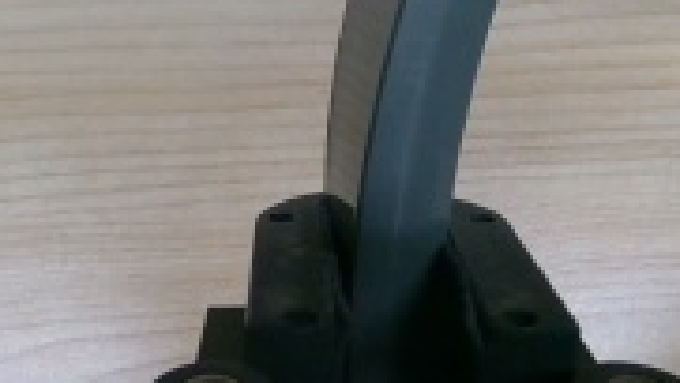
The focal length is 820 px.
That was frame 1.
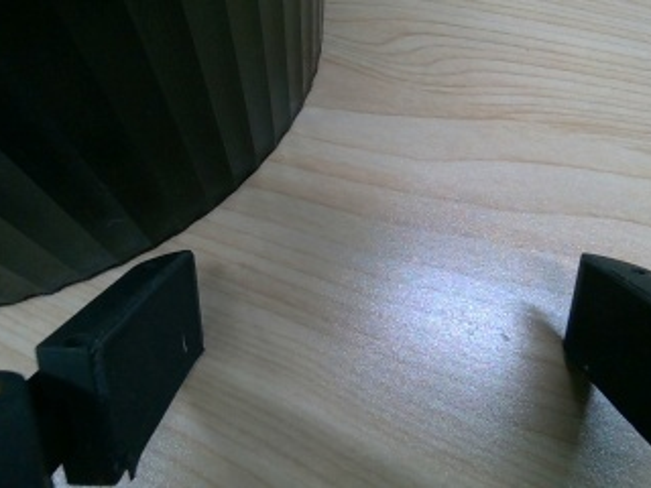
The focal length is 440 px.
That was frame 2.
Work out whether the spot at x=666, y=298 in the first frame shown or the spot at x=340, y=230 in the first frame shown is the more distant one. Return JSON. {"value": "spot at x=666, y=298 in the first frame shown"}
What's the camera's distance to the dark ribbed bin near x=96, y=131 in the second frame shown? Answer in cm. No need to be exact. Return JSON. {"value_cm": 7}
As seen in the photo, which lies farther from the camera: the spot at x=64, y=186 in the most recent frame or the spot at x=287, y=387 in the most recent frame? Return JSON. {"value": "spot at x=287, y=387 in the most recent frame"}
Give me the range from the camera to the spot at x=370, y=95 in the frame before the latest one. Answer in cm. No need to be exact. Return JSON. {"value_cm": 9}
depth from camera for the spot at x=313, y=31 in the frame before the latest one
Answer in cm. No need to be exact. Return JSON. {"value_cm": 22}
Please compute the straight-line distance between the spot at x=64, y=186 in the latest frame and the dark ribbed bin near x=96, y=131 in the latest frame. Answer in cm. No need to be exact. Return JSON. {"value_cm": 1}
